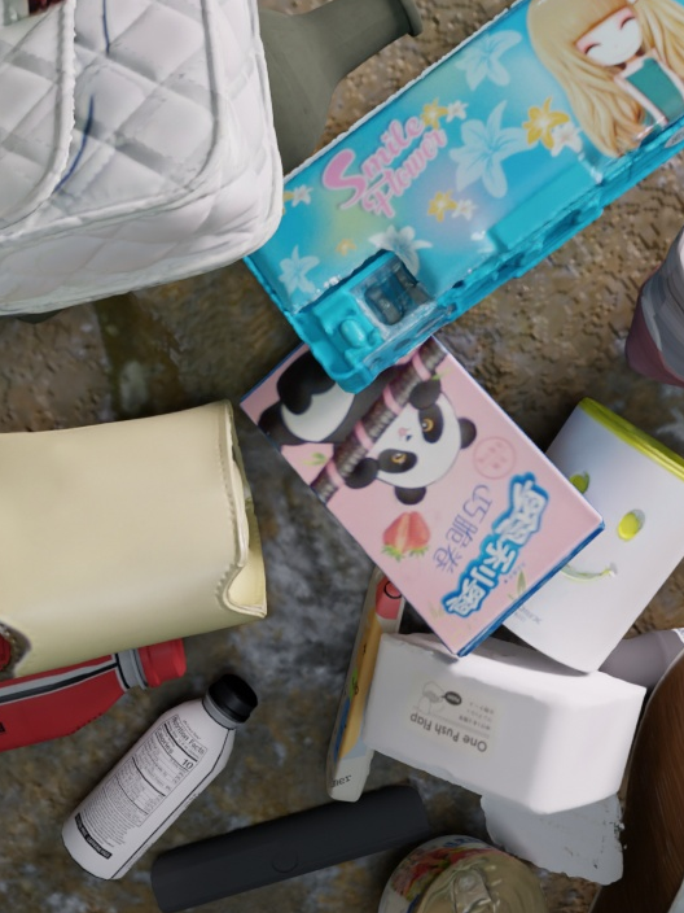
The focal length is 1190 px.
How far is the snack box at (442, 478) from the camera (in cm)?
53.2
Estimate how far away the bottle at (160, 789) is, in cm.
59.1
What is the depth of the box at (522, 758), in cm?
58.7
